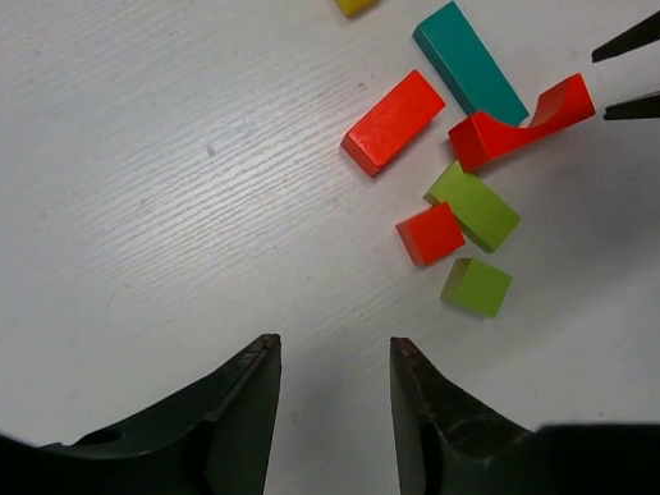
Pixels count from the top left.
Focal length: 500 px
**Question:** A scan reads the image's pixels row by row starting from the top. Which does it reach first, the orange bar @ (x=404, y=113) or the teal bar @ (x=444, y=36)?
**Answer:** the teal bar

**Question:** After a pan to centre the teal bar @ (x=444, y=36) that goes twice as far as needed, on which side of centre does the teal bar @ (x=444, y=36) end up, right or left?
**Answer:** left

